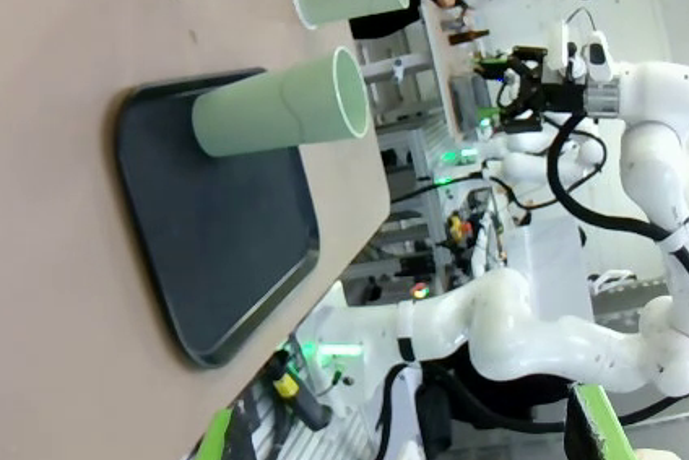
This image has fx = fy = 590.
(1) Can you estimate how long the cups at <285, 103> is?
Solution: Roughly 17.6 cm.
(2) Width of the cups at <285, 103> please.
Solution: Roughly 7.3 cm.
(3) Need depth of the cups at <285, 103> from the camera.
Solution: Roughly 52.2 cm.
